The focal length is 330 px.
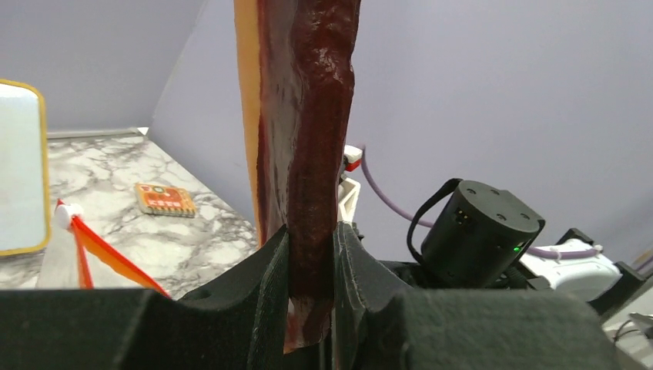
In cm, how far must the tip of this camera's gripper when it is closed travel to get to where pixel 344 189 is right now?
12.2

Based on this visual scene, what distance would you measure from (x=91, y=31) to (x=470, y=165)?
0.736m

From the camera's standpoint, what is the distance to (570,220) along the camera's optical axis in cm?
62.8

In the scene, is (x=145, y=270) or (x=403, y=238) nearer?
(x=145, y=270)

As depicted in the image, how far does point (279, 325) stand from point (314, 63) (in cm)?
7.7

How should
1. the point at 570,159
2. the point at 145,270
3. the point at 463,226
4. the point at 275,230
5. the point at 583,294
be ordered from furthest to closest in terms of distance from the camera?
the point at 570,159 → the point at 145,270 → the point at 583,294 → the point at 463,226 → the point at 275,230

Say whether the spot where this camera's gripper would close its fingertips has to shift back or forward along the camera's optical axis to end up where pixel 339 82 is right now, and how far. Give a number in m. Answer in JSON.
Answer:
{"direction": "back", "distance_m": 0.048}

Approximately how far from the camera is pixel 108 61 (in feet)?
2.104

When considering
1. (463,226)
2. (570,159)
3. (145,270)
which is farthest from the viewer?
(570,159)

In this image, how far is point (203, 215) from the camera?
0.705 meters

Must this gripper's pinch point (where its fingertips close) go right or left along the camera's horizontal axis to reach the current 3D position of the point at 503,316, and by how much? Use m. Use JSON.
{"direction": "right", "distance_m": 0.024}

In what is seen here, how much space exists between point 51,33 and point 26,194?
289mm

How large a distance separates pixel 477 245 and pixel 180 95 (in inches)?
31.81

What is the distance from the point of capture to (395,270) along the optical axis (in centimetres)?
24.7

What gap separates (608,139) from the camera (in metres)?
0.583

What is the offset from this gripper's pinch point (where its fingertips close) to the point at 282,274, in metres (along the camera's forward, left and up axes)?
(-0.043, 0.008, -0.009)

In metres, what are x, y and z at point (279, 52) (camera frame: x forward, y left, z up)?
(0.117, 0.018, 0.048)

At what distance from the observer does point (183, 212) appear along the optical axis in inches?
26.00

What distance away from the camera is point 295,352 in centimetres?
20.4

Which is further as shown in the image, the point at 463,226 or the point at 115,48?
the point at 115,48

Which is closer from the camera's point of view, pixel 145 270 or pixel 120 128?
pixel 145 270

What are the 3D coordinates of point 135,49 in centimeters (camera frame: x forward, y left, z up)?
(67.5, 39.7, 28.4)

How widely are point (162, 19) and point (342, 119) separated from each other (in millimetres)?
750

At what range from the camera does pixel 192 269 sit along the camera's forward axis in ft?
1.874

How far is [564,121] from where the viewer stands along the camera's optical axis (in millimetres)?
597

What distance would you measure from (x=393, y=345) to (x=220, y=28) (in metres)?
0.852

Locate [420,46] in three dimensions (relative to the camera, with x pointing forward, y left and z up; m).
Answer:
(0.643, -0.177, 0.275)
